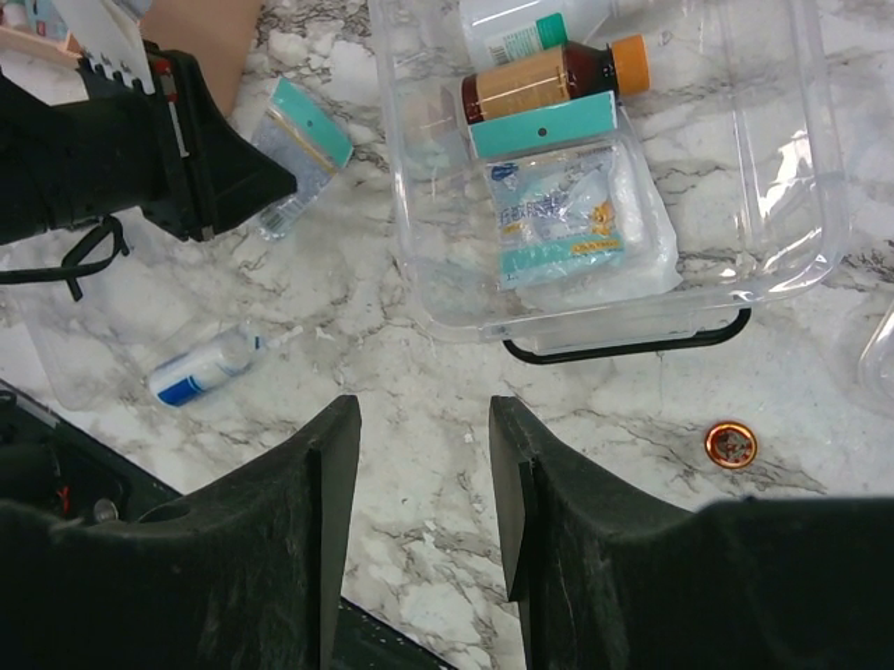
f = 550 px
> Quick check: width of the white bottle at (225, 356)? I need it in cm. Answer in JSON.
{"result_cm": 3.2}
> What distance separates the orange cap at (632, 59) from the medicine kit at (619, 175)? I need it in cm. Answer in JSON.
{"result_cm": 5.8}
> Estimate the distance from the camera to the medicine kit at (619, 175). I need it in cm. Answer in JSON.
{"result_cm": 30.1}
